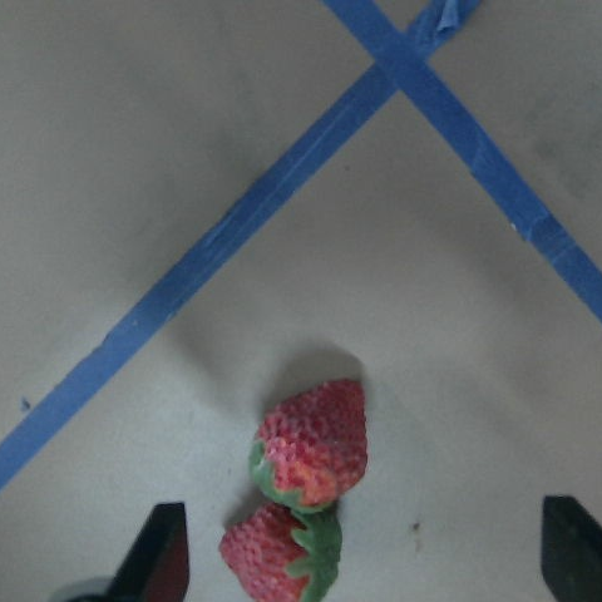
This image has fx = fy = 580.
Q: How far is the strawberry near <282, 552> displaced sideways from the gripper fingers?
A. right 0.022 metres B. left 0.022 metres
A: B
